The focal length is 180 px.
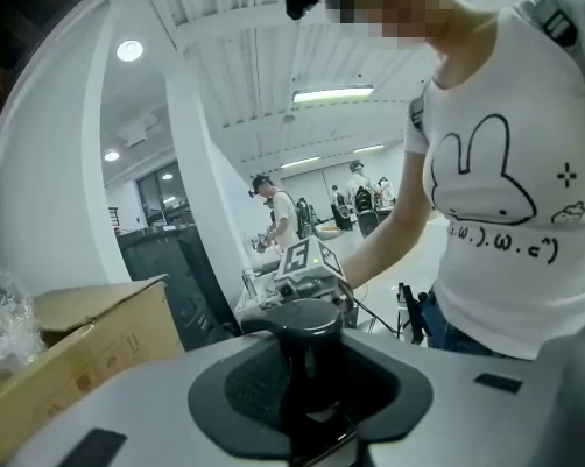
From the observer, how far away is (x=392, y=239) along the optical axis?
32.6 cm

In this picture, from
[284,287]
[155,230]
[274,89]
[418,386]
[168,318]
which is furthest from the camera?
[274,89]

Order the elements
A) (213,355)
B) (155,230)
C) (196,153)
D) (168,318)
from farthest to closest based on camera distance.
(196,153)
(155,230)
(168,318)
(213,355)

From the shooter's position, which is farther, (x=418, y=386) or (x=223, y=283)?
(x=223, y=283)

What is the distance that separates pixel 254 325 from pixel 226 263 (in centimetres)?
128.2

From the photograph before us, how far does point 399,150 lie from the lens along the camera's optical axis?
4.779m

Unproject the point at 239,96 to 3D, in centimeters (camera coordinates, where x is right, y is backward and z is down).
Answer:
(-73.8, -203.1, -186.9)

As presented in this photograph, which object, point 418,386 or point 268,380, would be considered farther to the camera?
point 268,380

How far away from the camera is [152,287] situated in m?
0.327

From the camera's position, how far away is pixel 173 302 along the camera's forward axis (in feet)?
2.573

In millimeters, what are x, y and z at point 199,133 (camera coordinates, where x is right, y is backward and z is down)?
(-705, -1170, -762)

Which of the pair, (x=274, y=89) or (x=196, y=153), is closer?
(x=196, y=153)

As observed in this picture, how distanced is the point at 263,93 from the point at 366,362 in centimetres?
294.6

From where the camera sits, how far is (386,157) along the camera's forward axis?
4889 mm

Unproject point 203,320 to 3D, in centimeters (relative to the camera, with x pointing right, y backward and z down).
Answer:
(-56.6, -96.5, 53.8)

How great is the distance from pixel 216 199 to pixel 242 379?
131.6 cm

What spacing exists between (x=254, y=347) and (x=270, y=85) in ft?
9.270

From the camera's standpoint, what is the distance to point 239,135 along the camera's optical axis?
3110 mm

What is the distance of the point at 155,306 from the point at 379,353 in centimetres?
44.4

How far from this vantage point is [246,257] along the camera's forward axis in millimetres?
1409

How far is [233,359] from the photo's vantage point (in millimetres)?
66

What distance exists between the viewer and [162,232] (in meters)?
0.849

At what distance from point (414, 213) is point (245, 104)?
2.856 meters
